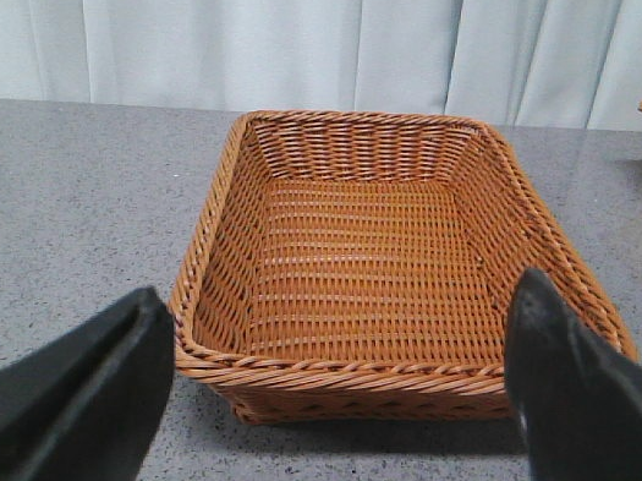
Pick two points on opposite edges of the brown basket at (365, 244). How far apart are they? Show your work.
True size: about 24.2 cm
Edges: (182, 269), (580, 260)
Apparent size = sqrt((580 - 182)^2 + (269 - 260)^2) = 398 px
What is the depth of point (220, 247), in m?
0.388
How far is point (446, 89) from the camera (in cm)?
74.0
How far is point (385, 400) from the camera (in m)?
0.307
